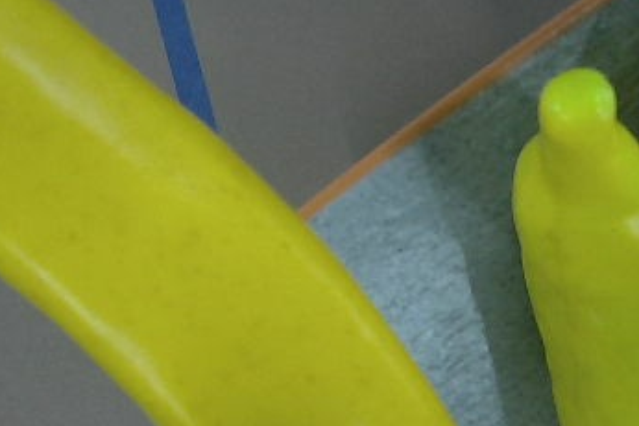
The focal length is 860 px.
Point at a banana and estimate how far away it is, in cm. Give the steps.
Position in the image: (96, 196)
Opposite edges: (89, 353), (278, 196)
Size in pixels = sqrt((278 - 89)**2 + (353 - 196)**2) = 246 px
Physical size ~ 3.5 cm
Distance from the camera = focal length * physical size / size in pixels = 860 * 3.5 / 246 = 12.2 cm
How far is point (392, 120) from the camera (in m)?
0.273
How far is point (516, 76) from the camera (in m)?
0.212
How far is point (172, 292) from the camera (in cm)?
11.9
